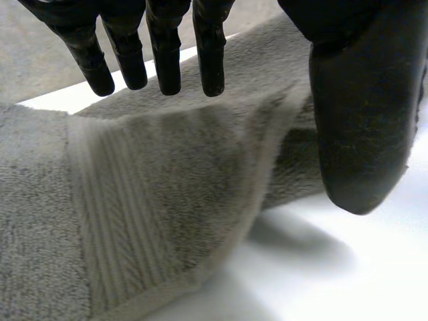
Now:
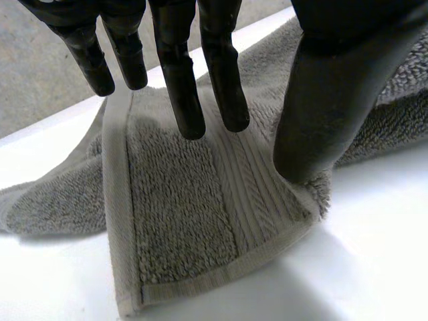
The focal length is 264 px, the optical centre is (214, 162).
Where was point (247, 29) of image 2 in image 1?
[188, 51]
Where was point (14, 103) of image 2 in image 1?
out of view
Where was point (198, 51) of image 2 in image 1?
hidden
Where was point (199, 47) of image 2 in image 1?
hidden
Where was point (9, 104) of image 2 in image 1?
out of view
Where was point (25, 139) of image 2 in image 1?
out of view
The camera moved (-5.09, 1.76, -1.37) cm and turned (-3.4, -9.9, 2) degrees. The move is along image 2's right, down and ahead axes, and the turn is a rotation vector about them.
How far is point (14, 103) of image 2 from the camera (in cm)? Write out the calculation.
Match in image 1: out of view, so can't triangulate
Depth ≈ 58.0 cm
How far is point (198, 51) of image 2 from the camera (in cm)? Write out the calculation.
Match in image 1: hidden, so can't triangulate
Depth ≈ 67.4 cm
